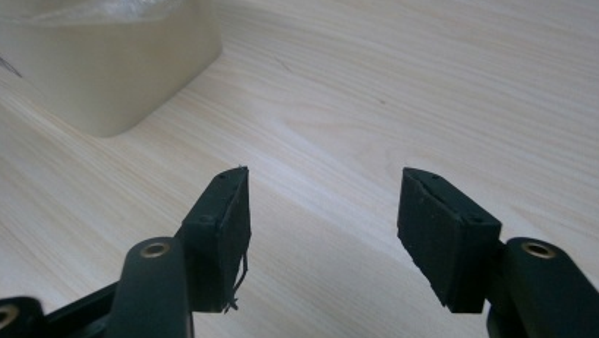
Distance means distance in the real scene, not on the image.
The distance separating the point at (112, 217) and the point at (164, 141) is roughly 6.2 cm.
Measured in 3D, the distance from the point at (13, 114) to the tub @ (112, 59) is 11.7 cm.
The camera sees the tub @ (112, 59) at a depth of 19.3 cm.
